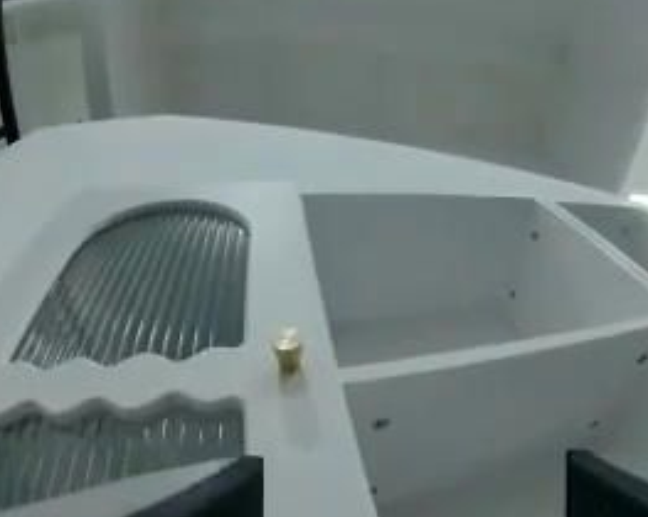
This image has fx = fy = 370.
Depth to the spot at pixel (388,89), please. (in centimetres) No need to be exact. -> 422 centimetres
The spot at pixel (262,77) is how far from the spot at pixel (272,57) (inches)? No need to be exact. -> 10 inches
